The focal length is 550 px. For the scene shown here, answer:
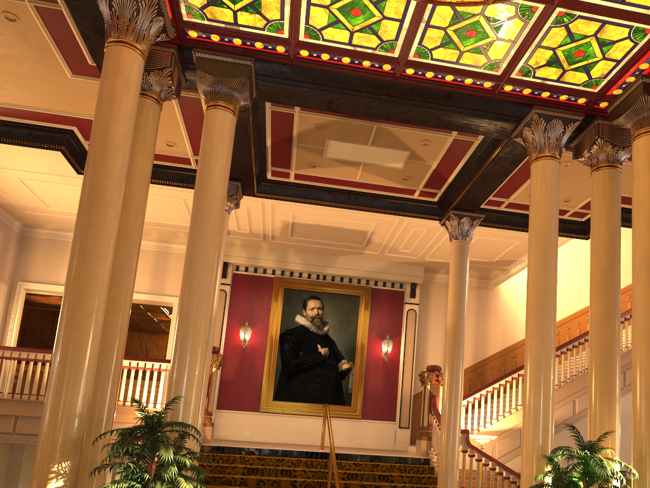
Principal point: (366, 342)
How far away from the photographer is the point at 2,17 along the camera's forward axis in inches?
242

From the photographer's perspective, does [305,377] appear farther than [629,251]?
No

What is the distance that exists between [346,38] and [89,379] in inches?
175

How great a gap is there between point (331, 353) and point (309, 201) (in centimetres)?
505

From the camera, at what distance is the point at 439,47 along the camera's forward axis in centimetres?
615

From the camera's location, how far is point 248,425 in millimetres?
13488

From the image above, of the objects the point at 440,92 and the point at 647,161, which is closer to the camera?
the point at 647,161

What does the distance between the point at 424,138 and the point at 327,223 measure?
4263mm

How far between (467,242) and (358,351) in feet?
17.0

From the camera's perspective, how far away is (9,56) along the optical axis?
6.82 m

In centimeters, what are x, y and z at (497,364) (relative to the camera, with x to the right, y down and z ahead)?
(353, 60, 1508)

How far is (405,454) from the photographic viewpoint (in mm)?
11558

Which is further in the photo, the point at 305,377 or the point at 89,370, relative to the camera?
the point at 305,377

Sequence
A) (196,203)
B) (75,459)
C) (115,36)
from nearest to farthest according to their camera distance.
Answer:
1. (75,459)
2. (115,36)
3. (196,203)

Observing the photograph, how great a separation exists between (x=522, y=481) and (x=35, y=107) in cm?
843

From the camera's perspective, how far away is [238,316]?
13861 mm

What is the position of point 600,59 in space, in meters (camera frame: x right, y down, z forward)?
(2.55, -3.16, 6.17)

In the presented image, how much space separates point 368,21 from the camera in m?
5.83

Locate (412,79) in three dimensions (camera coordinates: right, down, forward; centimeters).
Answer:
(49, -319, 669)

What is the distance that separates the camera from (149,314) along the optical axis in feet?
50.5

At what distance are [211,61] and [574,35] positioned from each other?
3903mm

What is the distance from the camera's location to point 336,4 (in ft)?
18.5

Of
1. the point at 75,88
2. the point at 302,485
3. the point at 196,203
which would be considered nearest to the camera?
the point at 196,203
